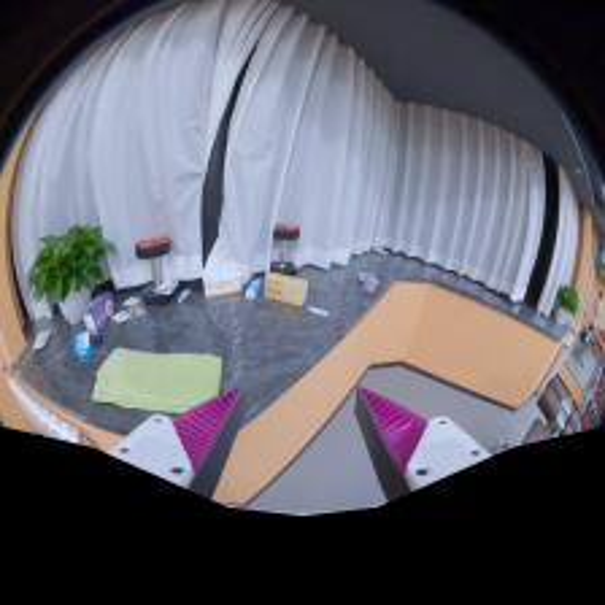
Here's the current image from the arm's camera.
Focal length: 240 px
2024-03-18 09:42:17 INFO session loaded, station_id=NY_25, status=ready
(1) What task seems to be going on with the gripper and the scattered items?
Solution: Probably tidying or picking up items
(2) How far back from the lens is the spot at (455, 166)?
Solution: 1470 millimetres
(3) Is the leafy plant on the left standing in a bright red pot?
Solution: No, the pot is white
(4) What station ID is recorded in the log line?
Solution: The station ID is NY_25.
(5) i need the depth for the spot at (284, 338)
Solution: 792 millimetres
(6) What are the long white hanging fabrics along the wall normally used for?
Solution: Covering windows and blocking light
